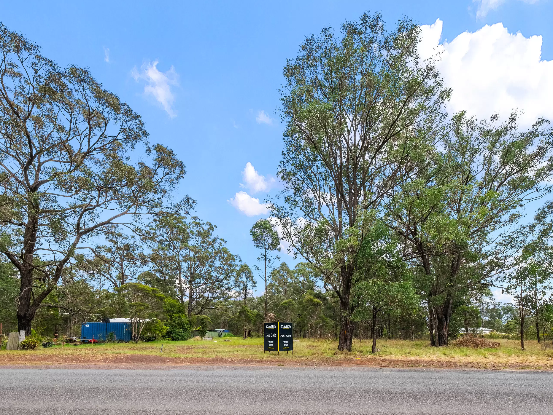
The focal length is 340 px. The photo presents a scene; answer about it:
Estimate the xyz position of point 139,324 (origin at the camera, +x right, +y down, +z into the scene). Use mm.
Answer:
(-11227, 9640, 28348)

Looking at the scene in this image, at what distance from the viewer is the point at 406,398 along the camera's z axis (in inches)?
267

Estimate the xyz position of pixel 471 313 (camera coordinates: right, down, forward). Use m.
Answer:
(20.53, 11.12, 34.91)

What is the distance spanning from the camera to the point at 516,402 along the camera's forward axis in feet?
21.7

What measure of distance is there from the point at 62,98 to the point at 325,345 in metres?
23.3

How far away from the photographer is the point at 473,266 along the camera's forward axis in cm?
2553

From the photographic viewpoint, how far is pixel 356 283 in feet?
52.6

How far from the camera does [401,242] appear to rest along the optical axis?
74.4 ft

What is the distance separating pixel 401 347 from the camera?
72.3ft

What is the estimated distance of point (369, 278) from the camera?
16.0 metres

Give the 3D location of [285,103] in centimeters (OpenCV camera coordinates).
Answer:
(54, -588, 1918)

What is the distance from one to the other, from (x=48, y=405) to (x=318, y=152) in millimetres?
16016

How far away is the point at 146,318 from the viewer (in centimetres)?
2801

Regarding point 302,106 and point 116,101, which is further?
point 116,101

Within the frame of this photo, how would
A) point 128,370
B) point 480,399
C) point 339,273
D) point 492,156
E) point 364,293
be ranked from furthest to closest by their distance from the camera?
1. point 492,156
2. point 339,273
3. point 364,293
4. point 128,370
5. point 480,399

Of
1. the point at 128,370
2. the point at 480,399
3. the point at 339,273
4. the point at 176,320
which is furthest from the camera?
the point at 176,320

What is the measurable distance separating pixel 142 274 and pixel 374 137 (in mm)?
32518

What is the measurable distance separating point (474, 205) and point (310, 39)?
44.0 ft

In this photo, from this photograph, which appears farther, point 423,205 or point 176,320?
point 176,320

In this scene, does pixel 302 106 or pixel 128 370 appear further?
pixel 302 106

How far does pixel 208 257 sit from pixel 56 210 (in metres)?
23.5

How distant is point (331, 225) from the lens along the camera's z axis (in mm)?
18042

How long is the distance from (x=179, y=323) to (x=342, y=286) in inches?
783
